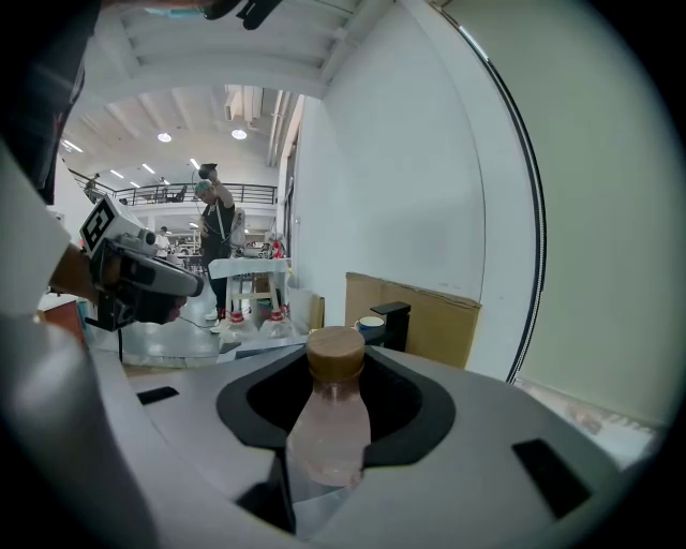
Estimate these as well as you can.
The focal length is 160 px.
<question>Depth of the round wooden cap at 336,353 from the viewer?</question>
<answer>84 millimetres</answer>
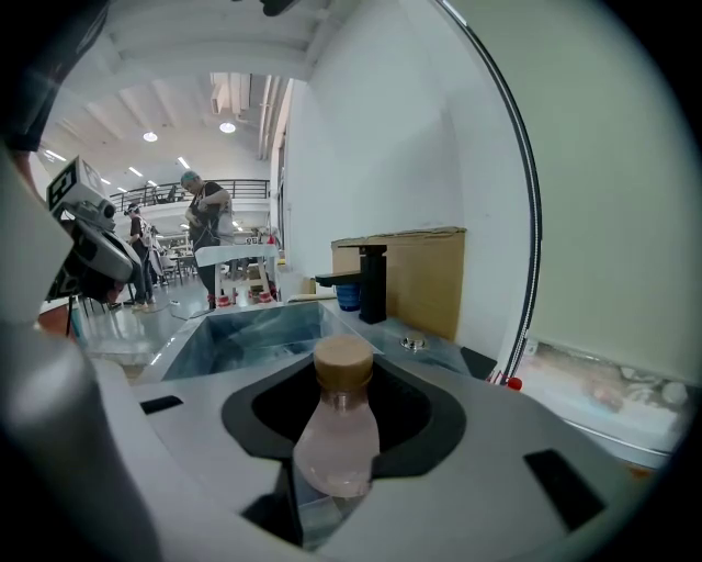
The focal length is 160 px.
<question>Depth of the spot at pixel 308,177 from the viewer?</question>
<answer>1136 millimetres</answer>
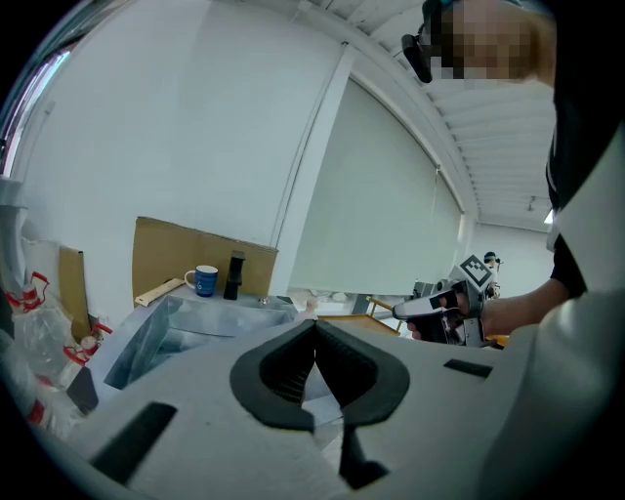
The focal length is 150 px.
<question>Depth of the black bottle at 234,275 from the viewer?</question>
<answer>425 millimetres</answer>
